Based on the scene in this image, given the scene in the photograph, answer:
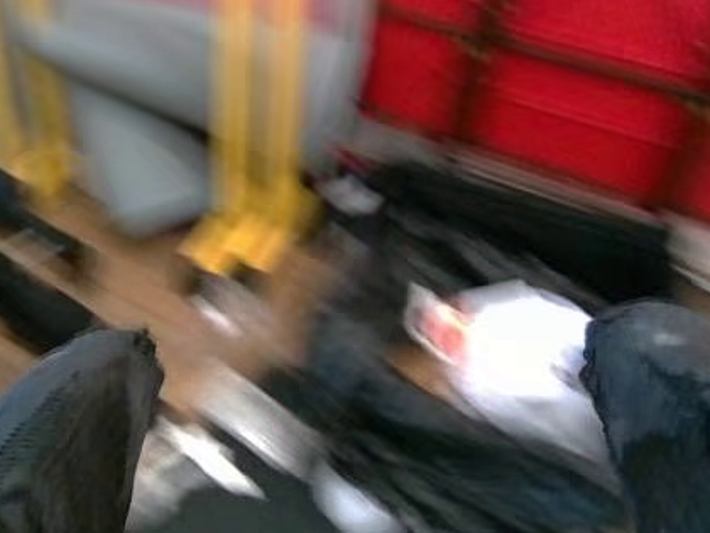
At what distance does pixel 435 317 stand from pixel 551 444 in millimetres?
258

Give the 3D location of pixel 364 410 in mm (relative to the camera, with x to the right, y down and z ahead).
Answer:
(10, 188, 920)

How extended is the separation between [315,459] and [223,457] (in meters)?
0.135

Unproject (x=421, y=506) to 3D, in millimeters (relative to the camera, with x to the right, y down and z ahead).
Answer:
(86, 317, 940)

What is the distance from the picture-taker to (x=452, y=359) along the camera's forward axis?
3.405 feet

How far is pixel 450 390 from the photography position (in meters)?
1.003

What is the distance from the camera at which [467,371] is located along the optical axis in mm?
1003

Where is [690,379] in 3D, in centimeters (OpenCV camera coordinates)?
(3.8, 1.3, 8.1)

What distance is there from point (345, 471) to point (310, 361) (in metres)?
0.152

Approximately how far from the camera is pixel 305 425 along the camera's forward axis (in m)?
1.082

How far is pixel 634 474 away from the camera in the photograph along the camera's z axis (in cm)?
9.2

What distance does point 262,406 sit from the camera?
42.73 inches

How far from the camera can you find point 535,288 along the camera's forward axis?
105.8cm

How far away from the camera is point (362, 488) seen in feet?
3.078

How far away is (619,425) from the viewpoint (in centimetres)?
9.6

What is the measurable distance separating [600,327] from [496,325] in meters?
0.950

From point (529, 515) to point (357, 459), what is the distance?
0.740ft
